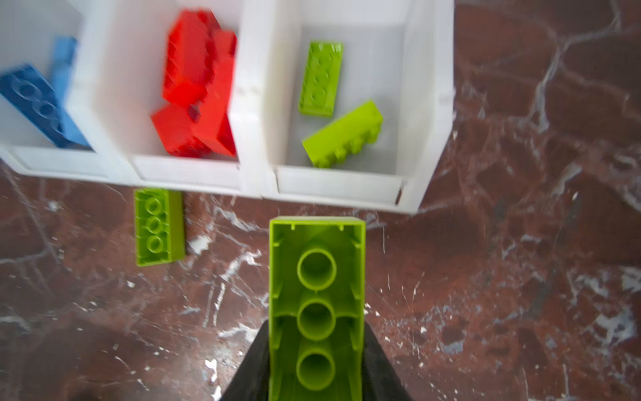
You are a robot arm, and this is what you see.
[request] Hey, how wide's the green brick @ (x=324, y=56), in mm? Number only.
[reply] 31
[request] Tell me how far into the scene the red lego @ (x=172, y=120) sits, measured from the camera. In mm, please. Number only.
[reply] 194
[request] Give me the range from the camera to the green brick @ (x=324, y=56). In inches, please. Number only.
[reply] 8.1
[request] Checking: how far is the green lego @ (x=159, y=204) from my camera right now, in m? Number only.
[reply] 0.202
